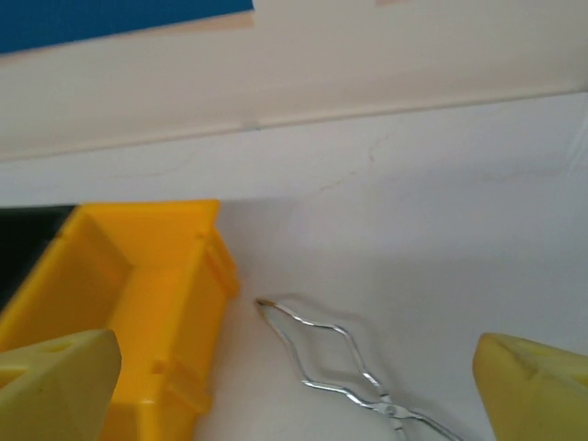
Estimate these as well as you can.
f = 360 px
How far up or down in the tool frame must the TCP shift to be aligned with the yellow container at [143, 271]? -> Shift 4.6 inches down.
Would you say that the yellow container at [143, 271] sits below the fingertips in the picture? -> No.
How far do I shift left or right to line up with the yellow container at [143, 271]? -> That's 5.5 inches left.
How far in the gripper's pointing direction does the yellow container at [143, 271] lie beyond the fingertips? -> 7.9 inches in the pointing direction.
